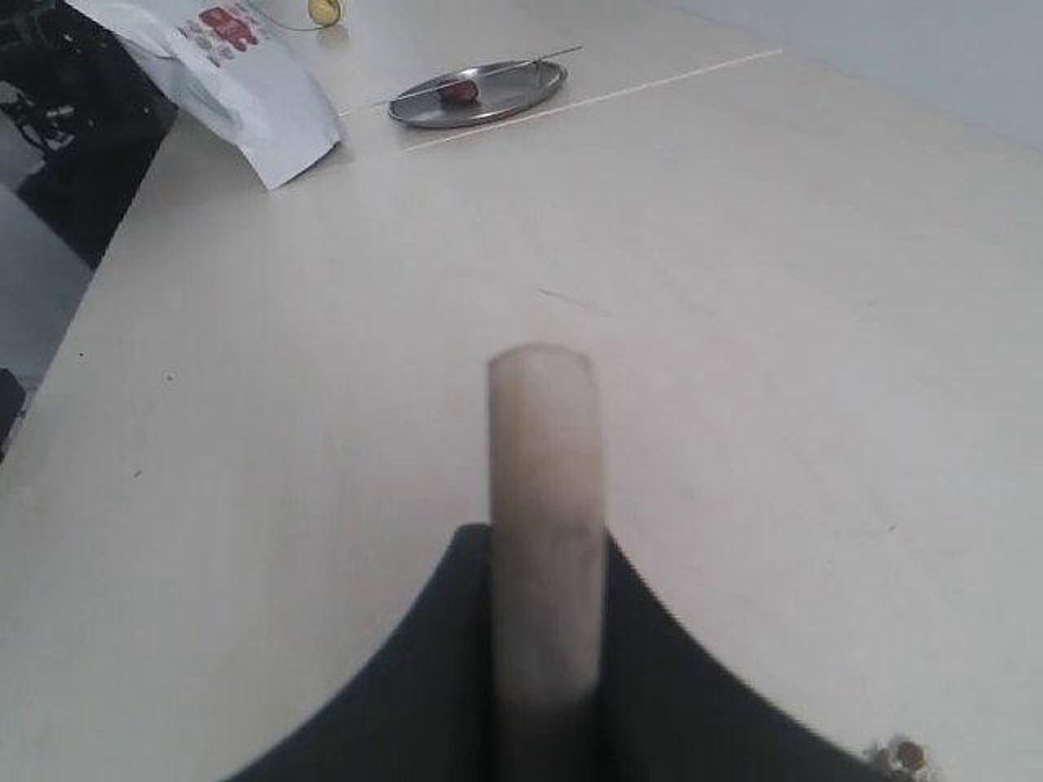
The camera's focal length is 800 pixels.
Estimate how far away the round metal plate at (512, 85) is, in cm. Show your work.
Physical span: about 19.7 cm
Edge pixels: (390, 115), (566, 74)
Apparent span = sqrt((566 - 390)^2 + (115 - 74)^2) = 181 px
Depth = focal length * physical span / apparent span = 800 * 19.7 / 181 = 87.1 cm
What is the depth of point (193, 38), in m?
0.74
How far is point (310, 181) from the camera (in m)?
0.78
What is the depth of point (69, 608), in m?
0.37
